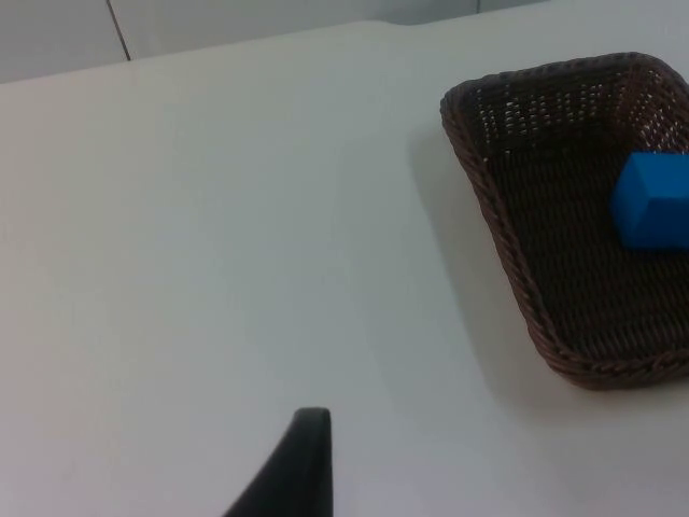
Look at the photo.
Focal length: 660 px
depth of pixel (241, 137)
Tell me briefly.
Somewhere near 24.3 inches.

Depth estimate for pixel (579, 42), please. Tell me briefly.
Around 27.3 inches.

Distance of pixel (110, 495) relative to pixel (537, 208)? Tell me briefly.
Estimated: 14.5 inches.

